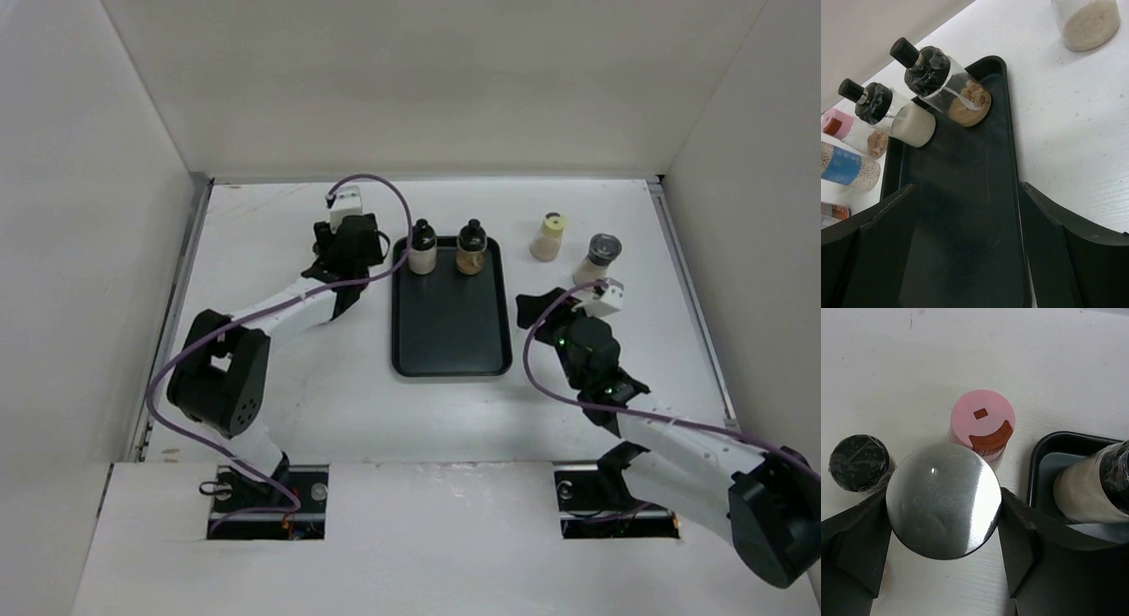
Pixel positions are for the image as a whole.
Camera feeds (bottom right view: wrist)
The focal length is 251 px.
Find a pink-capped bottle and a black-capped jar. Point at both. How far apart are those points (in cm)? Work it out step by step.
Pink-capped bottle: pixel (981, 425), depth ~ 17.5 cm
Black-capped jar: pixel (858, 462), depth ~ 16.9 cm
Offset across the image ~ 8.8 cm
Depth offset = 17.5 - 16.9 = 0.6 cm
Straight-line distance = sqrt(offset across the image**2 + depth offset**2) = sqrt(8.8**2 + 0.6**2) = 8.8 cm
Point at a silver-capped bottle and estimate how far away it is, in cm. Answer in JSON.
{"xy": [943, 500], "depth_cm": 11.9}
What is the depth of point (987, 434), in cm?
17.4
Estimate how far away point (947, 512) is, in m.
0.12
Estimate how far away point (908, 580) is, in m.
0.25
